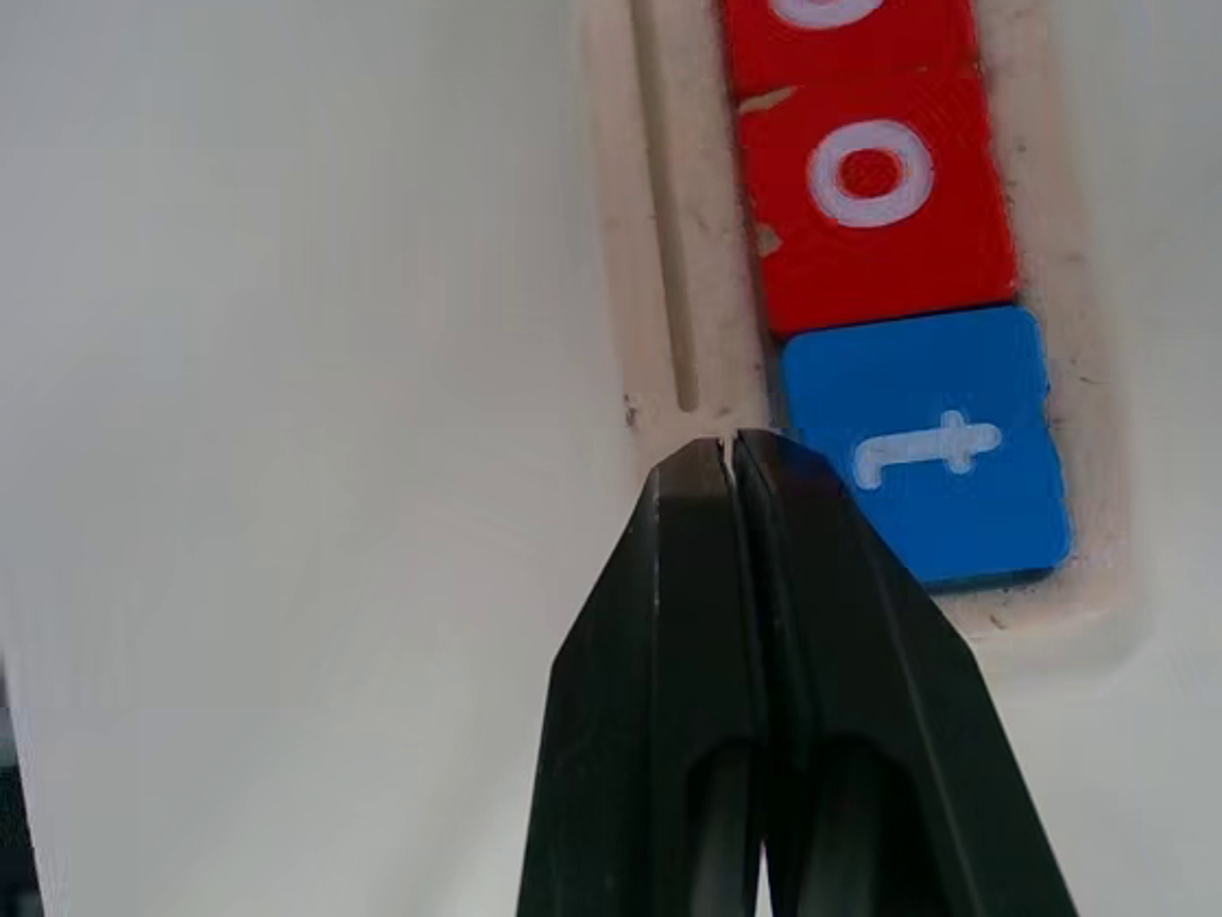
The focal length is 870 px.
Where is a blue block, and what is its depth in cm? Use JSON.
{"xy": [924, 409], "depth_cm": 10.3}
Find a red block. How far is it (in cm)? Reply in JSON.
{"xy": [880, 219], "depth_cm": 10.6}
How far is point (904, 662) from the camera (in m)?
0.063
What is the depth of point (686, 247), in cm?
11.1
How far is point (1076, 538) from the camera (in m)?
0.107
